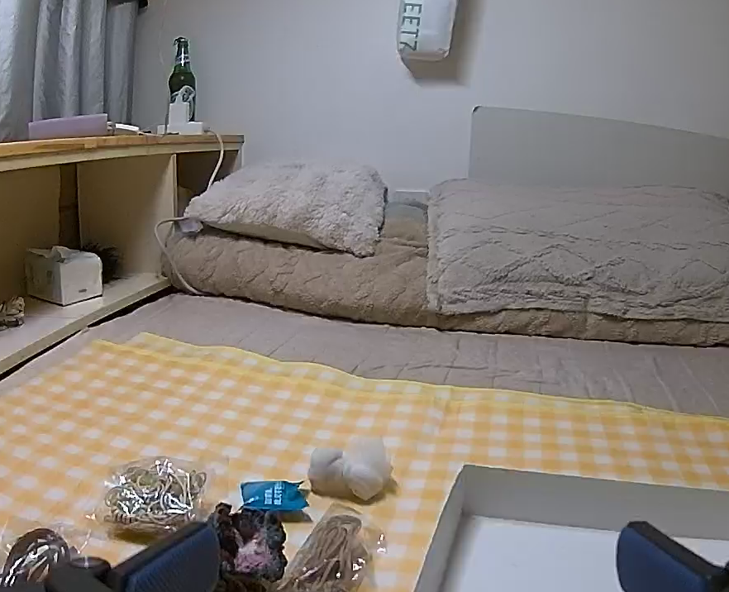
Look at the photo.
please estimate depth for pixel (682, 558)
3.6 inches
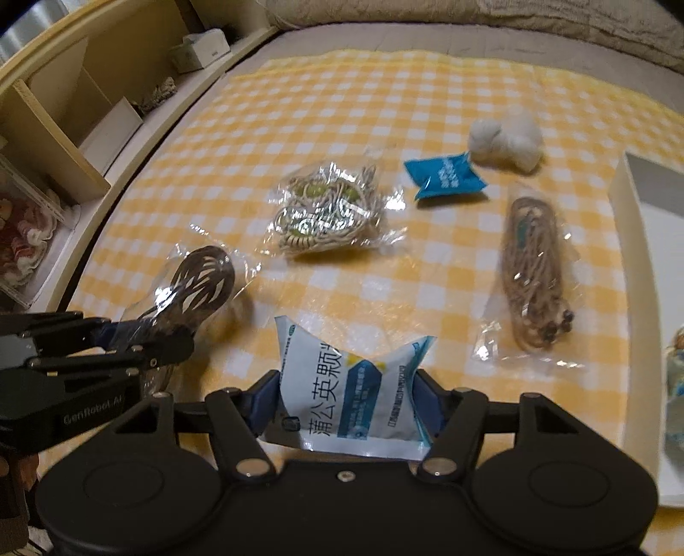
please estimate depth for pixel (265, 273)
9.5 inches
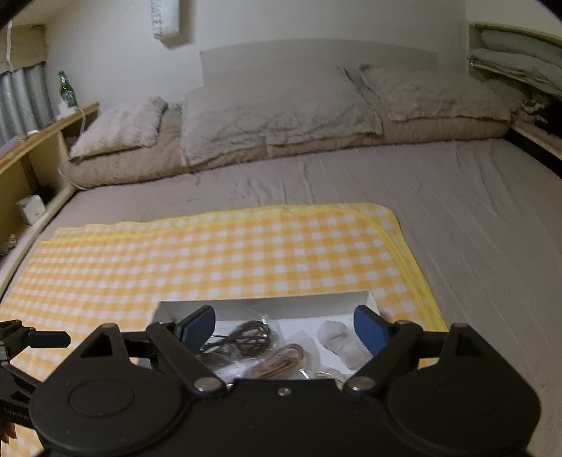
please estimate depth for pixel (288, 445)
1.5 inches
